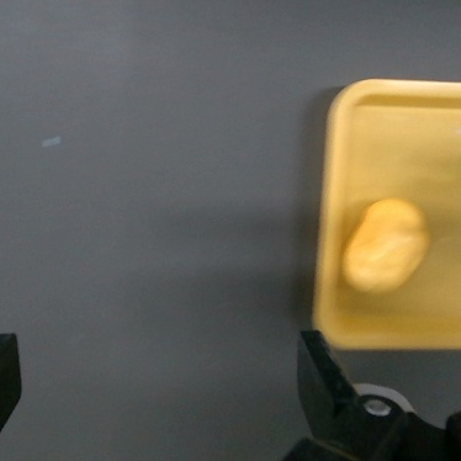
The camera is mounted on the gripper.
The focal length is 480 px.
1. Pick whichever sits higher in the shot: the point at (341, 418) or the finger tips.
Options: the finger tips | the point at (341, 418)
the finger tips
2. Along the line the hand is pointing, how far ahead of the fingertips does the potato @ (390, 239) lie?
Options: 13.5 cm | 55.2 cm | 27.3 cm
27.3 cm
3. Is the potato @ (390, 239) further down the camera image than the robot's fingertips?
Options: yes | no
no
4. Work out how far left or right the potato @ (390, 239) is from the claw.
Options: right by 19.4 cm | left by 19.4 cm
right by 19.4 cm
